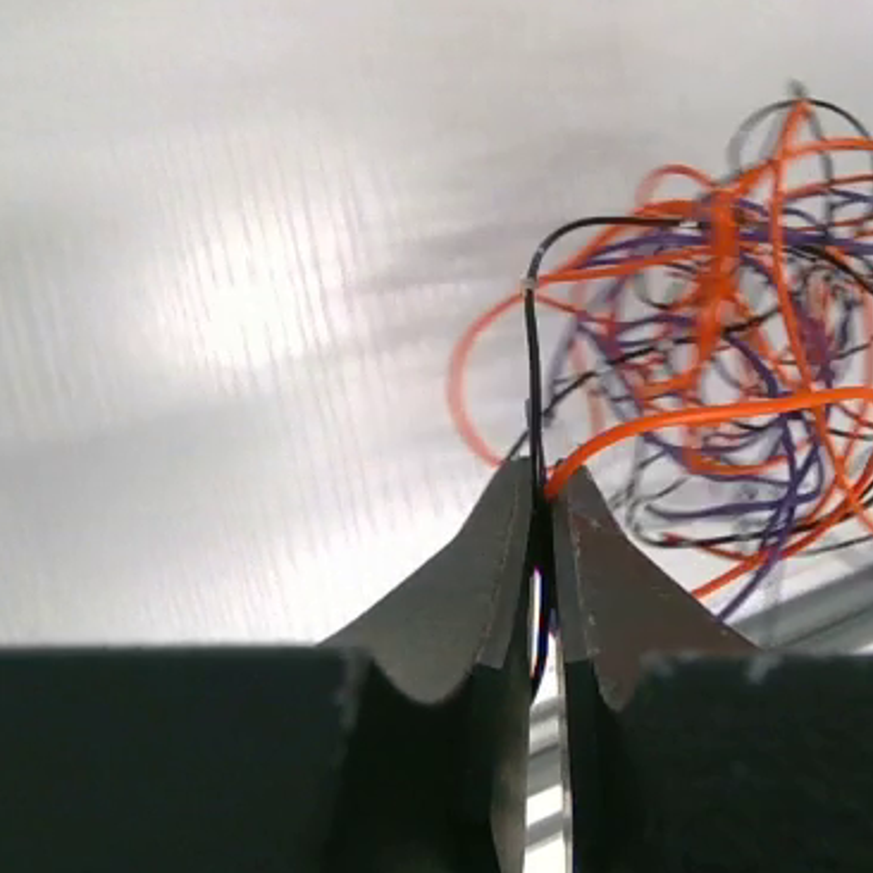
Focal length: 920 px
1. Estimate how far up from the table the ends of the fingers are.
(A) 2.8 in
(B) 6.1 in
(B)
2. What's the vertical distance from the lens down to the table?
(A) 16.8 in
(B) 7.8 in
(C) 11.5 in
(C)
